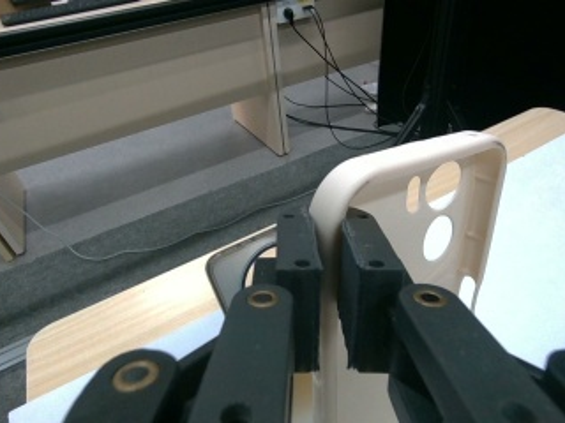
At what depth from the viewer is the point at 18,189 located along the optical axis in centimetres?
179.4

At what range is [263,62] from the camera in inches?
63.15

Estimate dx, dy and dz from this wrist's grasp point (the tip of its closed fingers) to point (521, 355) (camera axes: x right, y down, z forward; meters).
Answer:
(0.168, 0.101, 0.169)

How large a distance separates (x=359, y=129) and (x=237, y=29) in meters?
0.826

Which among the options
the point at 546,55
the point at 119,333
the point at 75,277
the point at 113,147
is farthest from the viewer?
the point at 113,147

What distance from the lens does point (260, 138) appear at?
2028 millimetres

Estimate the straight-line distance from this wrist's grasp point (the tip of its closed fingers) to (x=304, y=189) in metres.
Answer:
1.553

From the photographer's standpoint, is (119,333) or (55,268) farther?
(55,268)

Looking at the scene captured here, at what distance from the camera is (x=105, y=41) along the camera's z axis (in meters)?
1.308

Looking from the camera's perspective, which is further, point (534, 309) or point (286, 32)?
point (286, 32)

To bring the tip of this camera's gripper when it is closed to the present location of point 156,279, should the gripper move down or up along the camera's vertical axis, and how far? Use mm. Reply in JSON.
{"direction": "down", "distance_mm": 66}

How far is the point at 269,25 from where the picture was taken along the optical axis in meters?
1.500

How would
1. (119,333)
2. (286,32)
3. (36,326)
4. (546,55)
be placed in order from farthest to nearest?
(286,32), (36,326), (546,55), (119,333)

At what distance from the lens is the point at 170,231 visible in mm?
1546

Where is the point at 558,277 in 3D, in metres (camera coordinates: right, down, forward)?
(0.247, 0.059, 0.334)

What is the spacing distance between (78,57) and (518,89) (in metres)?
1.456

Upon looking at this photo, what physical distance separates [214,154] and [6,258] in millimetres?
999

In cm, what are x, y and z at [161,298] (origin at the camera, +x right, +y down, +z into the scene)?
(-12.3, 9.0, 39.4)

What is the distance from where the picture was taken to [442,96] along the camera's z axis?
4.701 feet

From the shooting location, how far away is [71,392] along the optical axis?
0.306 metres

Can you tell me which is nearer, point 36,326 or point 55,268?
point 36,326

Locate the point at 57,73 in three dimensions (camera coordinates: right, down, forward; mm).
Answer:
(-754, -465, 1294)

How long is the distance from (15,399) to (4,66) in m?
1.002

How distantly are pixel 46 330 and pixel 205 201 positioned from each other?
4.294 ft

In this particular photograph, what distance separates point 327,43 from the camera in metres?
1.655

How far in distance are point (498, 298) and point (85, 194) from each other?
6.170 feet

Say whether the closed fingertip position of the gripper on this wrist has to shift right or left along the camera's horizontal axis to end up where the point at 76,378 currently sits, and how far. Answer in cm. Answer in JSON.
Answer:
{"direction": "left", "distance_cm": 19.1}
